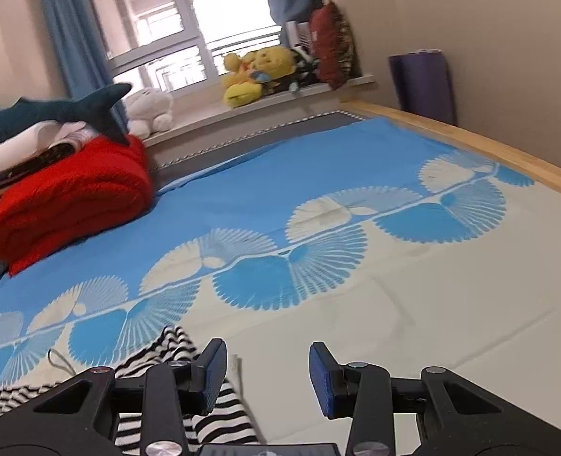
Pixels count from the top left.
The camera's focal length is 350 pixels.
| the spot at x=415, y=279/the spot at x=246, y=188 farther from lens | the spot at x=246, y=188 |
| the spot at x=452, y=165/the spot at x=464, y=217 farther from lens | the spot at x=452, y=165 |
| the spot at x=29, y=298/the spot at x=331, y=88 farther from lens | the spot at x=331, y=88 |
| measured depth of the spot at x=400, y=256 | 49.2 cm |
| line length the spot at x=29, y=298 to the spot at x=464, y=217 | 98.9 cm |
| point-to-point distance the spot at x=452, y=165–the spot at x=400, y=256 | 34.2 cm |
| distance the spot at x=246, y=188 to the spot at x=331, y=88 | 75.7 cm |
